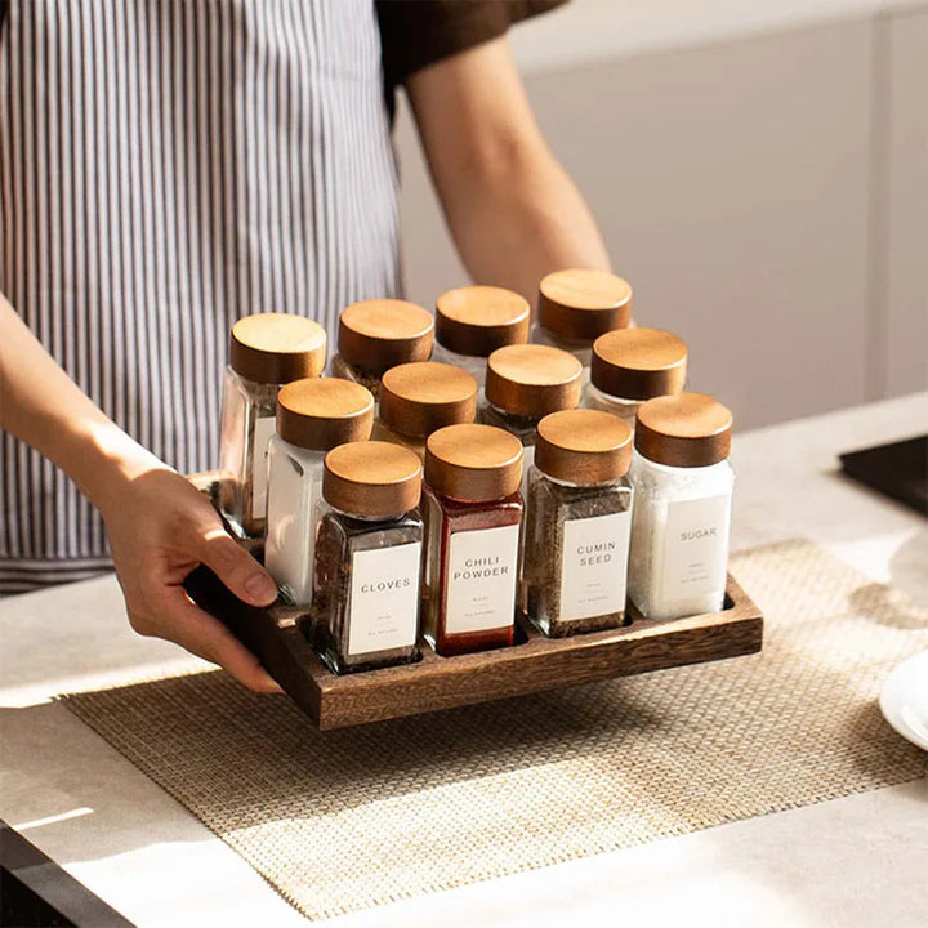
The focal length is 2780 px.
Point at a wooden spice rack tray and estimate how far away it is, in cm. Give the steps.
Location: (471, 669)
Edge pixels: (208, 611), (761, 646)
Size in pixels = √((761 - 208)² + (646 - 611)²) = 554 px
Physical size ≈ 25.8 cm
Distance = focal length × physical size / size in pixels = 2780 × 25.8 / 554 = 129.5 cm
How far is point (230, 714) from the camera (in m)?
1.341
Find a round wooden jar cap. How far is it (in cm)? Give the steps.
Location: (427, 397)
Edge pixels: (380, 401), (476, 393)
Size in pixels = √((476 - 380)² + (401 - 393)²) = 96 px
Physical size ≈ 4.5 cm
Distance = focal length × physical size / size in pixels = 2780 × 4.5 / 96 = 130.3 cm
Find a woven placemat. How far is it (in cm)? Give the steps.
Location: (536, 754)
Edge pixels: (188, 806), (923, 645)
Size in pixels = √((923 - 188)² + (806 - 645)²) = 752 px
Physical size ≈ 35.5 cm
Distance = focal length × physical size / size in pixels = 2780 × 35.5 / 752 = 131.2 cm
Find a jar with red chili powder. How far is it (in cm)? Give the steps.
Location: (472, 538)
Edge pixels: (469, 651), (474, 424)
Size in pixels = √((474 - 469)² + (651 - 424)²) = 227 px
Physical size ≈ 10.3 cm
Distance = focal length × physical size / size in pixels = 2780 × 10.3 / 227 = 126.1 cm
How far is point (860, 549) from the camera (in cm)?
151.7
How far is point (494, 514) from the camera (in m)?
1.260
